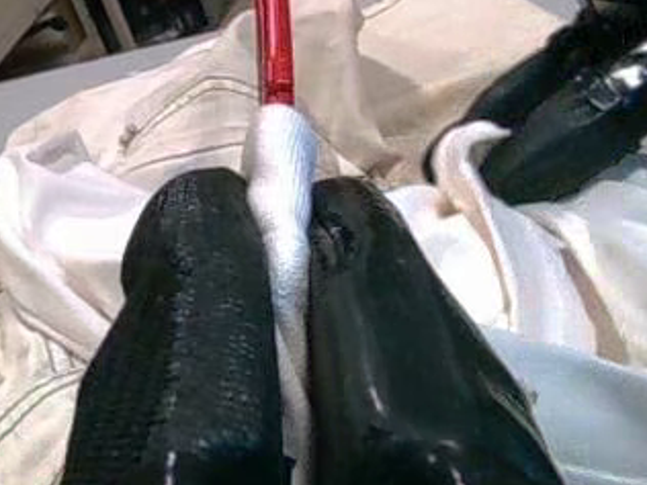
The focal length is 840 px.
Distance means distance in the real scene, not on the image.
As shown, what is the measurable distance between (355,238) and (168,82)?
36.3 cm

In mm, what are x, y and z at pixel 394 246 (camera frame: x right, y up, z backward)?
(6, 0, -79)

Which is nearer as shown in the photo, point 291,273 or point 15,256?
point 291,273

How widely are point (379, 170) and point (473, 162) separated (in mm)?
163

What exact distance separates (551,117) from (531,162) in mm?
15

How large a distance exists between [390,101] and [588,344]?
0.253m

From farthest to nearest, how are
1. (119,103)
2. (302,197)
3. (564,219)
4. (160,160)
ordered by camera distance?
(119,103) > (160,160) > (564,219) > (302,197)

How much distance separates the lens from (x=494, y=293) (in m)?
0.234

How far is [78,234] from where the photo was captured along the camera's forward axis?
0.288 meters

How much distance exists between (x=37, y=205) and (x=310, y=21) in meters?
0.192

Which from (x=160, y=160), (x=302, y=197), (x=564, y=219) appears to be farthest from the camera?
(x=160, y=160)

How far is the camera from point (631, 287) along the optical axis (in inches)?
9.15

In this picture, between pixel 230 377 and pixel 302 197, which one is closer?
pixel 230 377

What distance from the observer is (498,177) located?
25.6 cm

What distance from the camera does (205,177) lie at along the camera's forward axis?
0.088 m

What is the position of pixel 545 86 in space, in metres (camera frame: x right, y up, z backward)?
(0.071, 0.051, -0.274)

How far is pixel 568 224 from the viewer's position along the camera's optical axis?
0.251 metres

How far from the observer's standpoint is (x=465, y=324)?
72 millimetres

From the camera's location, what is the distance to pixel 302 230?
3.24 inches

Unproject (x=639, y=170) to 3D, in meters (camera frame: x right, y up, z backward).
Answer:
(0.097, 0.023, -0.271)

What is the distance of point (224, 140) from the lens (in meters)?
0.386

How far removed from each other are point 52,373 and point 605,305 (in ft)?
0.529

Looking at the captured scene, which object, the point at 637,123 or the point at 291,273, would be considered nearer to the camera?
the point at 291,273
